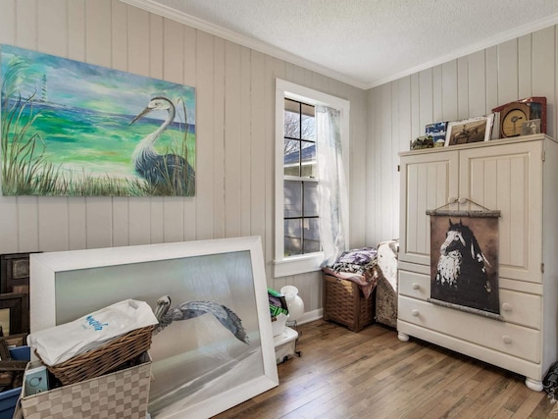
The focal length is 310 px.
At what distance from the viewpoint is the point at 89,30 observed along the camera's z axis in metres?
2.00

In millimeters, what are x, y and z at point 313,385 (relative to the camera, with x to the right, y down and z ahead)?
(230, 1165, 2073)

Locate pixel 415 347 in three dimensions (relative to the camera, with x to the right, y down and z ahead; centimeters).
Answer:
(115, 116, 260)

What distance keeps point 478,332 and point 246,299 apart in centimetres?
170

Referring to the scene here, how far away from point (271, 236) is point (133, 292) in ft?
4.34

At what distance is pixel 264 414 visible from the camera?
1.80 m

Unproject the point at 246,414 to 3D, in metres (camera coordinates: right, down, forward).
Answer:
(-0.18, 1.17, 1.80)

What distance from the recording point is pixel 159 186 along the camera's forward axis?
89.1 inches

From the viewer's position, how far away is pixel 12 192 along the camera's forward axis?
1.80 m

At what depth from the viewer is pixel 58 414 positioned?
1.30 m

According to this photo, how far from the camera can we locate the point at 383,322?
3000mm

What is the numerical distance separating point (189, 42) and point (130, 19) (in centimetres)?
41

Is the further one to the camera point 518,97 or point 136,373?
point 518,97

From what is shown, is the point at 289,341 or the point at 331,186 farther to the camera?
the point at 331,186

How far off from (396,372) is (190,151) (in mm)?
2212

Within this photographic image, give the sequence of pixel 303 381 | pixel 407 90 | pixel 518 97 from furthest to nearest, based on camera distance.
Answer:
1. pixel 407 90
2. pixel 518 97
3. pixel 303 381

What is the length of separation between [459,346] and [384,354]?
56cm

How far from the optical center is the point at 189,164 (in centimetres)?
239

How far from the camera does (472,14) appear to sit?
2239 mm

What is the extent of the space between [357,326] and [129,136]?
8.16 feet

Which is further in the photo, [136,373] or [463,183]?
[463,183]

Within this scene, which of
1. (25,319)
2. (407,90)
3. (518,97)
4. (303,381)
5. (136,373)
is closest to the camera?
(136,373)

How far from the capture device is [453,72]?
2897mm
